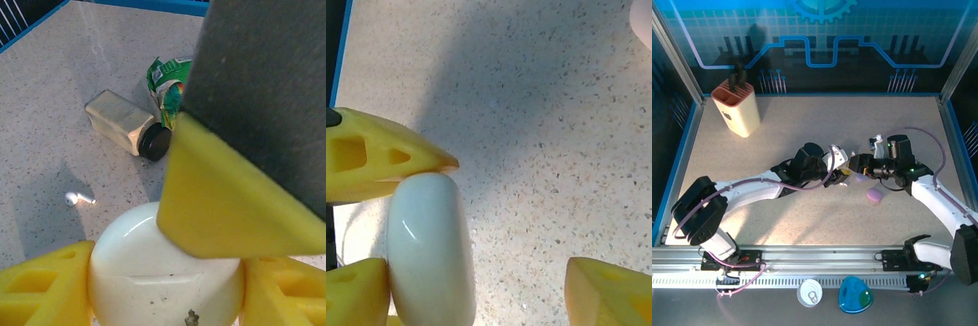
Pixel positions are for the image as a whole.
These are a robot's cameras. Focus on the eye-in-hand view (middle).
### If I wanted my jaws lined up with the white charging case at x=431, y=258, how far would I slide sideways?
left by 11mm

### To have my jaws aim straight at the white charging case at x=431, y=258, which way in my camera view: up or down?
up

